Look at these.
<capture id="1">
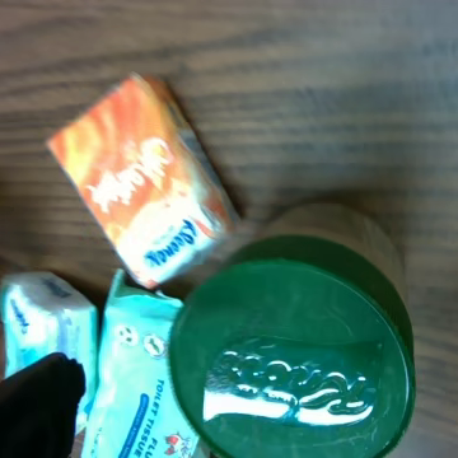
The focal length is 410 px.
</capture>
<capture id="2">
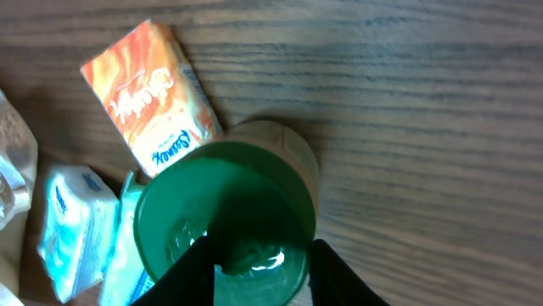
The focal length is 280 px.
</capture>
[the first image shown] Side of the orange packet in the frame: left.
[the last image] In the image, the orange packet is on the left.
